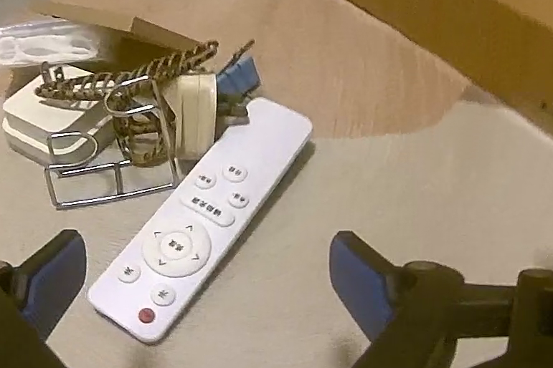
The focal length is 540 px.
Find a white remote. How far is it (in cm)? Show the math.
Location: (203, 223)
Edges: (173, 190), (236, 244)
Apparent size = √((236 - 173)² + (244 - 190)²) = 83 px
Actual size ≈ 4.0 cm
Distance = focal length · actual size / apparent size = 540 · 4.0 / 83 = 26.0 cm
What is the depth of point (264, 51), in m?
0.38
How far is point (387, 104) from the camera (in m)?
0.32
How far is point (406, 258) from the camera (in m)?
0.23
